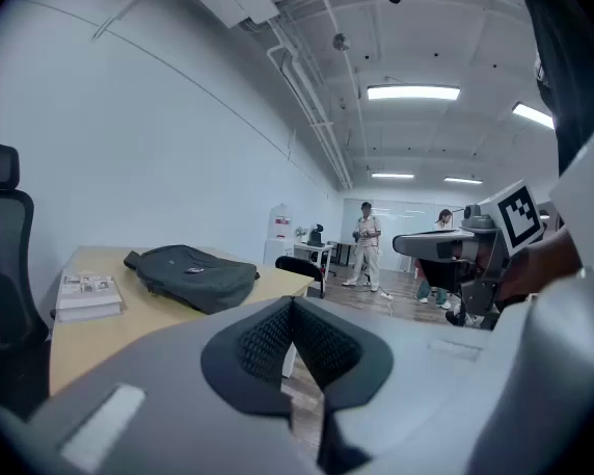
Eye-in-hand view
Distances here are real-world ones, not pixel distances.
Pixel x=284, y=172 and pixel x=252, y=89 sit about 1.1 m from each other.
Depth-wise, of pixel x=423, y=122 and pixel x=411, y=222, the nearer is pixel x=423, y=122.
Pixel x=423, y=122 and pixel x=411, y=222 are 2.9 m apart.
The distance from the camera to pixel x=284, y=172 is 2.1 m.
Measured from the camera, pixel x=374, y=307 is 2.1 m away.
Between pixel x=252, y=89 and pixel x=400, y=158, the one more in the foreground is pixel x=252, y=89.
